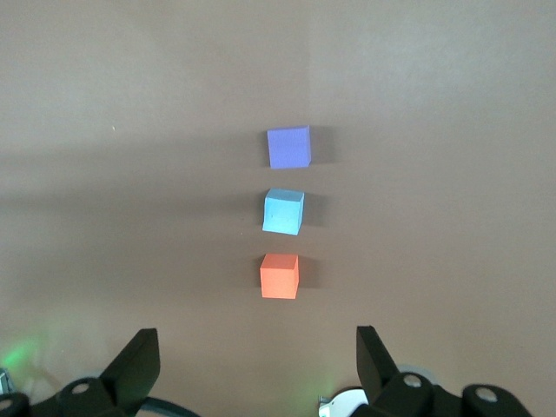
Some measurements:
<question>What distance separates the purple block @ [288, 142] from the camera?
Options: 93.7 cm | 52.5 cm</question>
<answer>52.5 cm</answer>
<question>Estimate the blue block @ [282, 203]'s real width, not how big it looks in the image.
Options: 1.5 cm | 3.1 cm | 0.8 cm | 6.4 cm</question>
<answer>6.4 cm</answer>
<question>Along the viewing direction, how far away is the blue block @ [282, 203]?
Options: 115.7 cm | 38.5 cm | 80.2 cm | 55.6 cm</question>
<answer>55.6 cm</answer>
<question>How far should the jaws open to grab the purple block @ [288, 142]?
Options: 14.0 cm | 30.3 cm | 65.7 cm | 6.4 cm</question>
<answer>6.4 cm</answer>
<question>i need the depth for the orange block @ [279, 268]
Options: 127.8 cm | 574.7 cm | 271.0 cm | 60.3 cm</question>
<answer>60.3 cm</answer>
